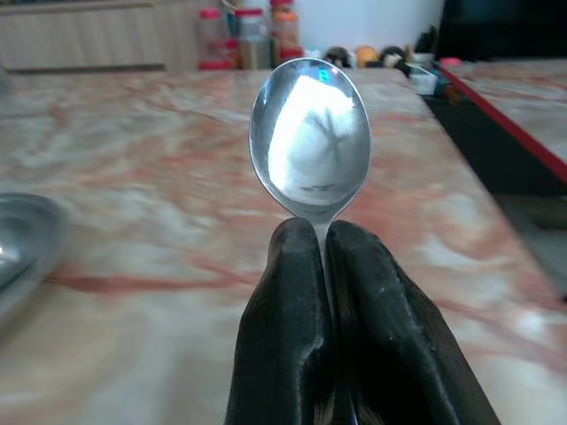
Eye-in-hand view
From where the picture was taken, the spot at (321, 206) is about 4.5in away.
When the spot at (206, 301) and the spot at (44, 198) are compared by camera distance, the farther is the spot at (44, 198).
The depth of the spot at (87, 302) is 9.0in.
